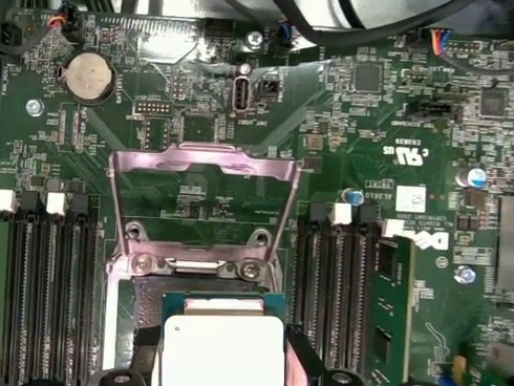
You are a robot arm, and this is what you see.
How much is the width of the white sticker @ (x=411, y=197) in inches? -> 0.5 in
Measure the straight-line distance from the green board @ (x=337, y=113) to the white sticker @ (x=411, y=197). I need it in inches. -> 2.0 in
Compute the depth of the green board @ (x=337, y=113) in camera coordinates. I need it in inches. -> 7.3 in
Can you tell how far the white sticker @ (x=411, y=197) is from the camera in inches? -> 7.3 in
